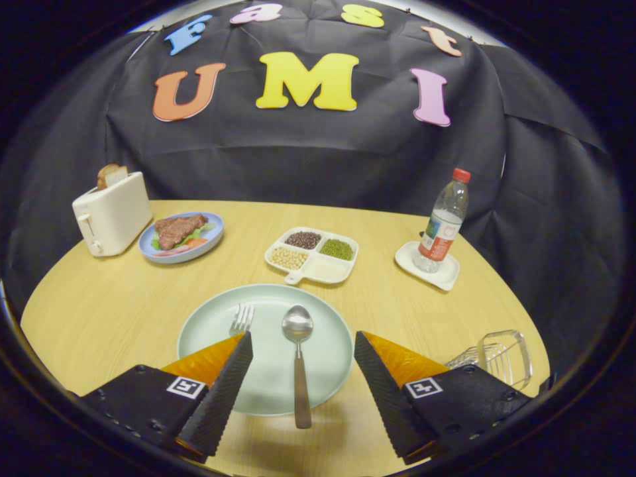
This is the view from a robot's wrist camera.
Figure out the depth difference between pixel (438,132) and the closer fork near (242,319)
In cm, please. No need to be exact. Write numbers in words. Thirty-nine centimetres
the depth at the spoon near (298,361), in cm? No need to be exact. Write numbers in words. Twenty centimetres
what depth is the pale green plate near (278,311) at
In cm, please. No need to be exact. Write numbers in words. Twenty-seven centimetres
